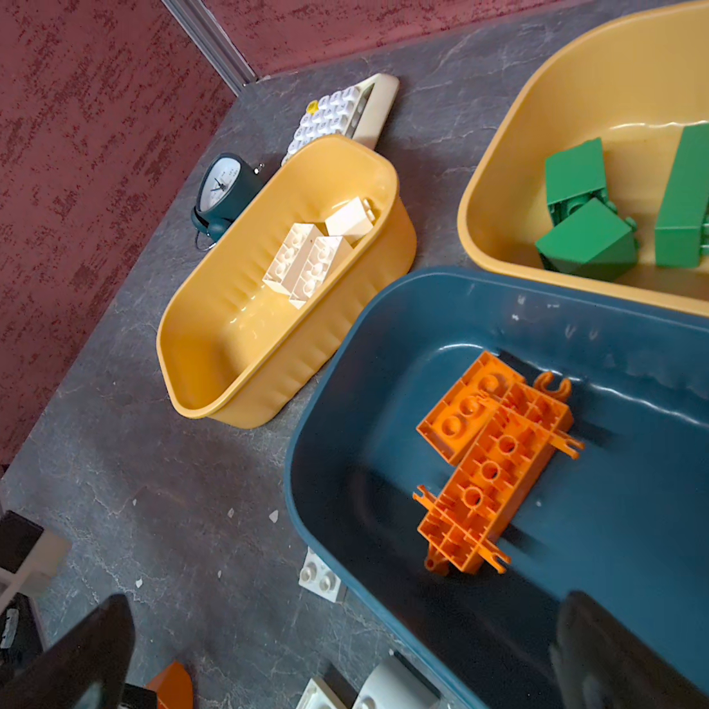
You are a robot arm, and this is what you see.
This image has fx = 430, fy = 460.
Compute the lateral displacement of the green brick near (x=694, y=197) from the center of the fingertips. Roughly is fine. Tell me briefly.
Roughly 178 millimeters to the right.

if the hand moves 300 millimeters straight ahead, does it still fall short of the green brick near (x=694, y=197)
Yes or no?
No.

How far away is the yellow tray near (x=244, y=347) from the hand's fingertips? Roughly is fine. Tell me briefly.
About 362 millimeters straight-line.

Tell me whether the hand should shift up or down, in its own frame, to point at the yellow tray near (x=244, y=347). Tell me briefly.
Shift down.

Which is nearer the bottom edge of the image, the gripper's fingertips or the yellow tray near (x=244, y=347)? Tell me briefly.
The gripper's fingertips are closer to the bottom edge than the yellow tray near (x=244, y=347).

